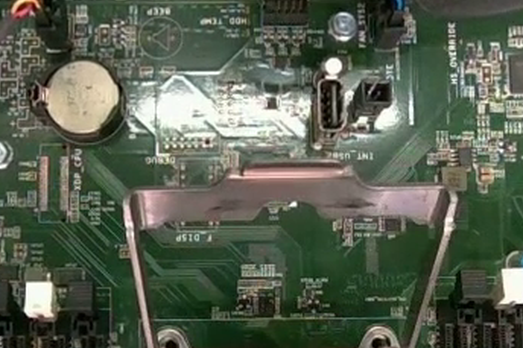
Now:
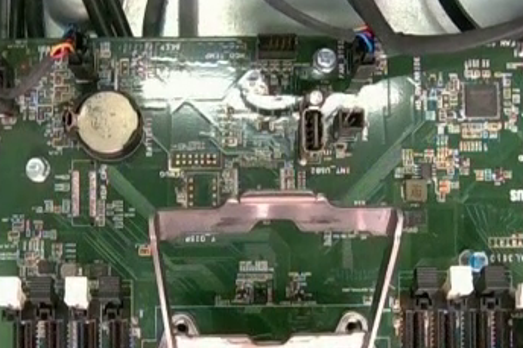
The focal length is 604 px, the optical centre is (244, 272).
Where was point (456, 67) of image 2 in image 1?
[499, 35]
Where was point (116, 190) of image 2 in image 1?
[93, 180]
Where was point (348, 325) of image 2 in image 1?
[374, 342]
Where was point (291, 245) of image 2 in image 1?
[303, 245]
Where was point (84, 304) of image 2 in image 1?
[49, 315]
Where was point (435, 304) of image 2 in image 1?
[482, 316]
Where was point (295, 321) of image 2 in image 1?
[309, 337]
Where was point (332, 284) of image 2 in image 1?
[353, 293]
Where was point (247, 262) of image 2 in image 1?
[250, 265]
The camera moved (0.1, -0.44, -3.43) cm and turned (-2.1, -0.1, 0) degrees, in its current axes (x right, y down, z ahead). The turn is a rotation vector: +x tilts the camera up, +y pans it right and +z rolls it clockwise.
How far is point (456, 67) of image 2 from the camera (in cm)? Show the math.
In image 1: (499, 35)
Lens distortion: small
Without the rotation = (499, 35) rotated by (2.1, 0.1, 0) degrees = (504, 9)
Disparity in y = 9 - 67 = -58 px
Pixels from centre = 9 - 272 = -263 px
Depth = (focal length × move down - pixels from centre × move ahead) / disparity = (604 × (-0.44) - (-263) × (-3.43)) / (-58) = (-265.76 - 902.09) / (-58) = -1167.85 / (-58) = 20.1 cm
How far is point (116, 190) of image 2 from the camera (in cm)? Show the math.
In image 1: (93, 180)
Lens distortion: small
Without the rotation = (93, 180) rotated by (2.1, 0.1, 0) degrees = (93, 157)
Disparity in y = 157 - 190 = -33 px
Pixels from centre = 157 - 272 = -115 px
Depth = (focal length × move down - pixels from centre × move ahead) / disparity = (604 × (-0.44) - (-115) × (-3.43)) / (-33) = (-265.76 - 394.45) / (-33) = -660.21 / (-33) = 20.0 cm
